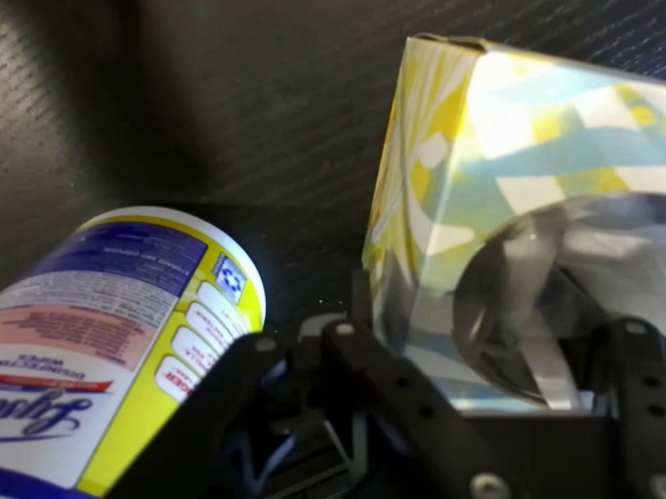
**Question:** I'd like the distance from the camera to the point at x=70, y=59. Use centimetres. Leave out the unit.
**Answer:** 23.4

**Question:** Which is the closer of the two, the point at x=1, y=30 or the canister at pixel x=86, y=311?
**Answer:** canister at pixel x=86, y=311

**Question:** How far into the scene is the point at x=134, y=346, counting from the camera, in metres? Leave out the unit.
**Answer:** 0.164

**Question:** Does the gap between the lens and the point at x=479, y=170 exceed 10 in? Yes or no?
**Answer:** No.

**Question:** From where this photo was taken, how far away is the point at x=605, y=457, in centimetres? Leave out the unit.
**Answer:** 8.2

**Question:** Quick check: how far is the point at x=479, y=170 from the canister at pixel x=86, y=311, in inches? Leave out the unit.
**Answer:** 5.1

